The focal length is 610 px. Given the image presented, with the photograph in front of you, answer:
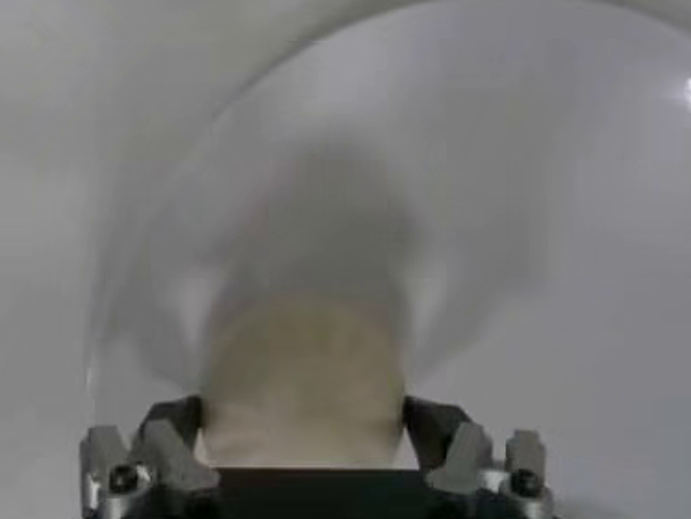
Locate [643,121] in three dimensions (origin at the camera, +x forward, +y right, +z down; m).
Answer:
(0.255, 0.117, -0.055)

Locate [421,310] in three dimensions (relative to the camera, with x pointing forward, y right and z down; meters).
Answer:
(0.256, 0.030, 0.021)

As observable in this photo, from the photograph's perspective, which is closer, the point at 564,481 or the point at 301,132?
the point at 301,132

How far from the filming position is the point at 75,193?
0.237 metres

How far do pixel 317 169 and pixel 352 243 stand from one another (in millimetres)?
33

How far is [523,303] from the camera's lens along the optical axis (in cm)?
26.1

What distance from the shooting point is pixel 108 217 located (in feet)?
0.786

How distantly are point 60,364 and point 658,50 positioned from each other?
0.870 feet

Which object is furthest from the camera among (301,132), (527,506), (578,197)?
(578,197)

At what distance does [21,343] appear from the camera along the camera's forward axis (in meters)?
0.237

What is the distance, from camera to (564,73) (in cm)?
24.6

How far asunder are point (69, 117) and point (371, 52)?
123 millimetres

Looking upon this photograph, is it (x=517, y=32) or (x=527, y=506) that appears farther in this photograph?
(x=517, y=32)

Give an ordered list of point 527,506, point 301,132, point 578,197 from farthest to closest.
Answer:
point 578,197
point 301,132
point 527,506

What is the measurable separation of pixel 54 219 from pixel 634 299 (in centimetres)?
24.3

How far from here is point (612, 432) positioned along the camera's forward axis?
0.269 m

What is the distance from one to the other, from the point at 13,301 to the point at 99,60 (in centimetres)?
10.5

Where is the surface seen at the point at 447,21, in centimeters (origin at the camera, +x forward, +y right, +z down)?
(23.2, 3.7, -8.8)

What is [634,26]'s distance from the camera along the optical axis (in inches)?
9.40

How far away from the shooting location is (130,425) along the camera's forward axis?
0.753ft

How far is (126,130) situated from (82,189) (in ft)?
0.100

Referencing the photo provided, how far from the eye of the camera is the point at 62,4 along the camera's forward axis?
0.234 metres
